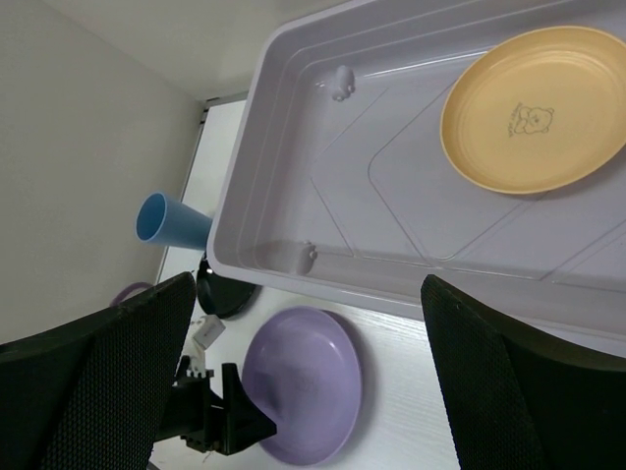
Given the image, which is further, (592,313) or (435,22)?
(435,22)

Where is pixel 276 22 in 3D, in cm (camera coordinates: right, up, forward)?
(-5.6, 32.9, 59.2)

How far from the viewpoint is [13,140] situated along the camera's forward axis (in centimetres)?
65.0

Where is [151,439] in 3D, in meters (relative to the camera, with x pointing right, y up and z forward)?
(-0.048, -0.060, 0.114)

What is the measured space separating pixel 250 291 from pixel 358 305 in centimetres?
27.4

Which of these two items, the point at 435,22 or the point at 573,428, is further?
the point at 435,22

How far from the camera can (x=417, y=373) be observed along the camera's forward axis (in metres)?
0.441

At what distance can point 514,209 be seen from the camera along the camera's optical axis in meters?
0.420

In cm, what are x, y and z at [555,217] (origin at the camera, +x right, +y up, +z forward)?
(25.3, 1.8, 39.3)

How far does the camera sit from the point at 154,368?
4.53 inches

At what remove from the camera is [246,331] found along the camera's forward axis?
0.618 m

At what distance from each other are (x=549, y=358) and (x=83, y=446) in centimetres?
9.6

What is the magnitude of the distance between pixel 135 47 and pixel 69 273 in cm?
45.1

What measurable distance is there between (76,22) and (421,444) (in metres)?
0.876

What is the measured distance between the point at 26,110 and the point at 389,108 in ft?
2.002

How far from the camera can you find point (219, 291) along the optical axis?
0.663 meters

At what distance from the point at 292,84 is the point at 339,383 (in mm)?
467

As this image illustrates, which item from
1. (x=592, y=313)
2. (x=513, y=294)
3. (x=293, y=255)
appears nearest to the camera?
(x=592, y=313)

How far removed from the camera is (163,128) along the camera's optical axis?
0.854 m

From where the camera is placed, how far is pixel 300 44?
0.595m

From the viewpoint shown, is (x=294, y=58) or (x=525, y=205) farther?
(x=294, y=58)

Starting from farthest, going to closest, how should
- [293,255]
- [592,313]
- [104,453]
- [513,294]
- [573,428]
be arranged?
1. [293,255]
2. [513,294]
3. [592,313]
4. [104,453]
5. [573,428]

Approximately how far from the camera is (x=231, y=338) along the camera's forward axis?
633 millimetres
